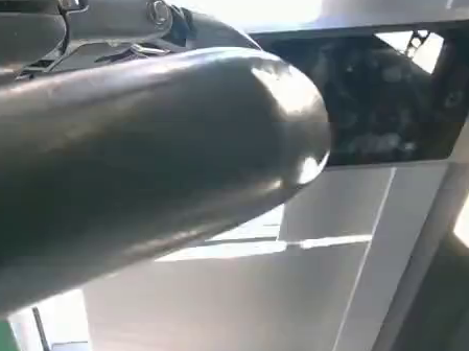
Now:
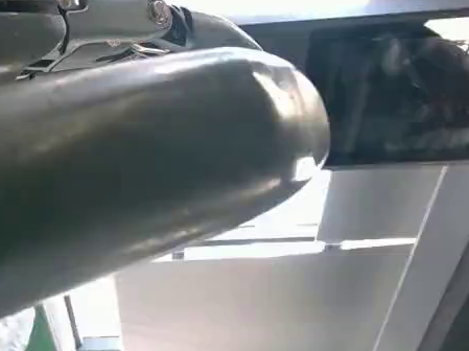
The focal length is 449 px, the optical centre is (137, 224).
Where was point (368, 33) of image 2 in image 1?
[299, 48]
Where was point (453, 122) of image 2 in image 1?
[378, 129]
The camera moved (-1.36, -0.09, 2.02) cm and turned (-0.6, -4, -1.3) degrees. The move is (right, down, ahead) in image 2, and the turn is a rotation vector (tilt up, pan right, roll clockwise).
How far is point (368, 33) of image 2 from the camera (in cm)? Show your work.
Match in image 1: (299, 48)
Lens distortion: small
Corrected for the turn = (299, 48) rotated by (0.6, 4, 1.3) degrees = (340, 42)
Parallax in x = 340 - 368 = -28 px
Pixels from centre = 340 - 137 = 203 px
Depth = (focal length * move right - pixels from centre * move ahead) / parallax = (449 * (-1.36) - 203 * 2.02) / (-28) = (-610.64 - 410.06) / (-28) = -1020.7 / (-28) = 36.5 cm
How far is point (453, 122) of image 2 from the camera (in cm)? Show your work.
Match in image 1: (378, 129)
Lens distortion: too large to triangulate
Depth by eye ~ 39.8 cm
